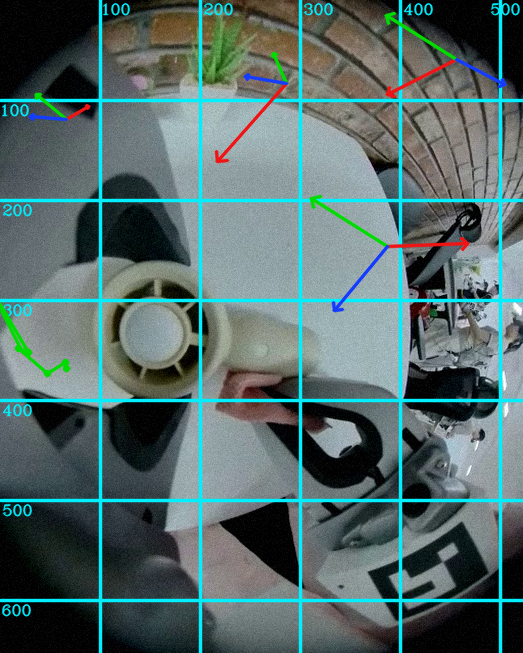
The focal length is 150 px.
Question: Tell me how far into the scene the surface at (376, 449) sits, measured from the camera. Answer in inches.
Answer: 2.5 inches

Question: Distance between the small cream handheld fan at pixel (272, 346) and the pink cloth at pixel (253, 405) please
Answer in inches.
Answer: 1.6 inches

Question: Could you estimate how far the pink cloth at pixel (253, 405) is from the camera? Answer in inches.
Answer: 3.6 inches

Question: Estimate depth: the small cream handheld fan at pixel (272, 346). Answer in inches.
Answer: 3.6 inches

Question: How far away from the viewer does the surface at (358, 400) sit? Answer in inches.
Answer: 3.1 inches

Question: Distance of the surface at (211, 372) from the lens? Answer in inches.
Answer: 3.2 inches

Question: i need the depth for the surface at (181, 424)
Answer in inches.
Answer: 2.8 inches

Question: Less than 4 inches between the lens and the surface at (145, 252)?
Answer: yep

